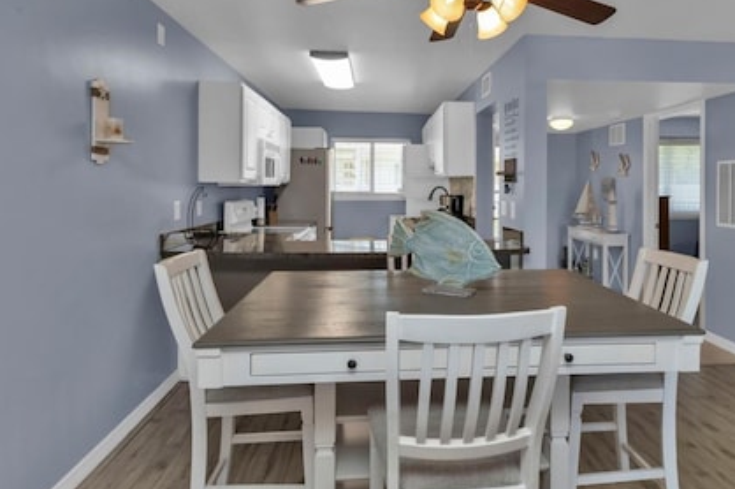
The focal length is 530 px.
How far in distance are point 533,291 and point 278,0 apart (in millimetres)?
2198

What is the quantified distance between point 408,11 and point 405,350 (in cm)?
229

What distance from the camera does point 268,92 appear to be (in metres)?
6.14

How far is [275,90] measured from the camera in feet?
19.7

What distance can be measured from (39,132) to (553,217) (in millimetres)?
6734

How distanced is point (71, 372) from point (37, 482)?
421 mm

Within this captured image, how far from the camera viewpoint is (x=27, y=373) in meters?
2.21

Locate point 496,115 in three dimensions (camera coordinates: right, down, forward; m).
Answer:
(1.12, -1.12, 4.41)

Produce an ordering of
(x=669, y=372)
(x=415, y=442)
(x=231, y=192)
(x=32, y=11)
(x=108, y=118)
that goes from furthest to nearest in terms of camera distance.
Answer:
(x=231, y=192)
(x=108, y=118)
(x=32, y=11)
(x=669, y=372)
(x=415, y=442)

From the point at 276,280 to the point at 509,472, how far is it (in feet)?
4.34

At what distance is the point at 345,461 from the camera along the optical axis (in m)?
1.94

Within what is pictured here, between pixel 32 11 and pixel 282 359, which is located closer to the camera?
pixel 282 359

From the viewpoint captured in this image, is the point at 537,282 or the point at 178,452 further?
the point at 178,452

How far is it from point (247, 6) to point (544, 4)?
1968mm

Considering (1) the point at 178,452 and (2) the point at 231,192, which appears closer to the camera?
(1) the point at 178,452

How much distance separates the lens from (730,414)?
9.79 feet

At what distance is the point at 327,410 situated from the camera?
1.74 meters

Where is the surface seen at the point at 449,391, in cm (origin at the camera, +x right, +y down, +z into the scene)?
(21, 36, 134)

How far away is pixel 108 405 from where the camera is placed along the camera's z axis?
112 inches

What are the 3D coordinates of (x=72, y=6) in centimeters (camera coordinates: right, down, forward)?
(-127, -104, 237)

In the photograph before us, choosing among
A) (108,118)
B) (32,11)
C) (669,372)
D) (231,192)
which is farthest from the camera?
(231,192)

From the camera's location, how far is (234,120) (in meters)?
3.99

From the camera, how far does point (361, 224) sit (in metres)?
7.67
